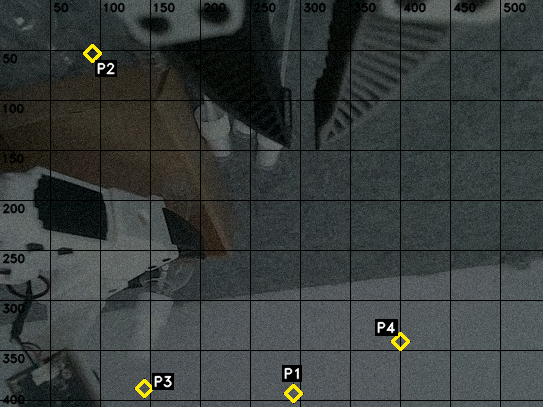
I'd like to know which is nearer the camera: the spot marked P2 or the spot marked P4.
The spot marked P2.
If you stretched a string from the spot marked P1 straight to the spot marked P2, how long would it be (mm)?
About 391 millimetres.
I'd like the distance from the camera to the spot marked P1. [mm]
About 434 millimetres.
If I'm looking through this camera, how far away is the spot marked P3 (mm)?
About 460 millimetres.
